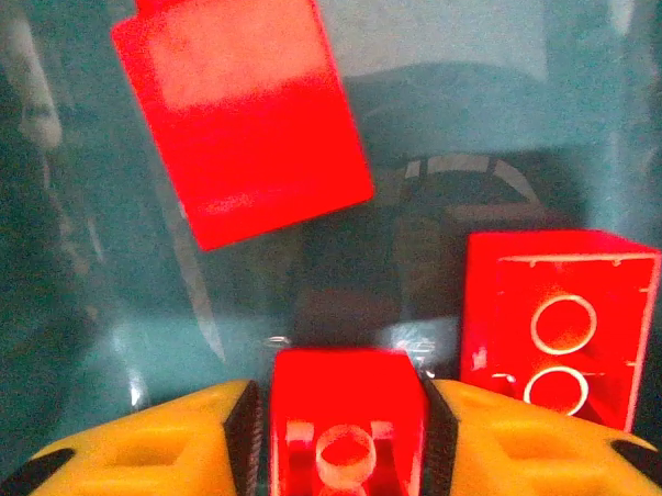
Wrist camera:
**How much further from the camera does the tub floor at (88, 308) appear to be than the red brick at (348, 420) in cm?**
2.2 cm

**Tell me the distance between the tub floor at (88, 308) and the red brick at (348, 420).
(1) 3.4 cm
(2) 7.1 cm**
2

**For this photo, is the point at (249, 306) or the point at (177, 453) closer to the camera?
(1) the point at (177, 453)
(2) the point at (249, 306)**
1

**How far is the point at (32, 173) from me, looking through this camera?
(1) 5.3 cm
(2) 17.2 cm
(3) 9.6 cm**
3

